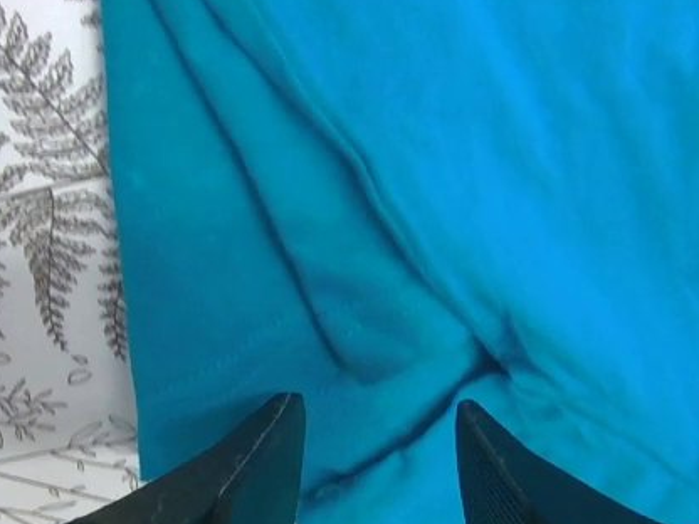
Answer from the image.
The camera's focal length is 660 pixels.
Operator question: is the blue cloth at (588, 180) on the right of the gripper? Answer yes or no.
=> yes
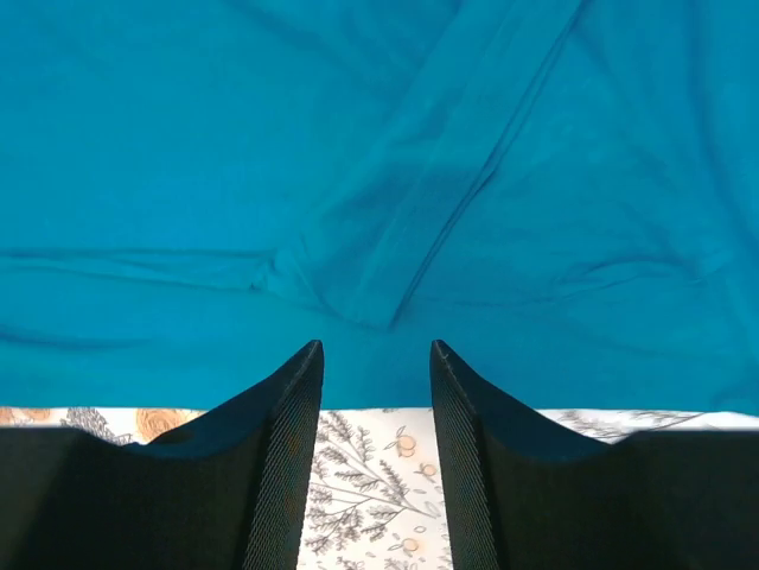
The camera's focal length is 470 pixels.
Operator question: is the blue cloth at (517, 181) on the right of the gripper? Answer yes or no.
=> yes
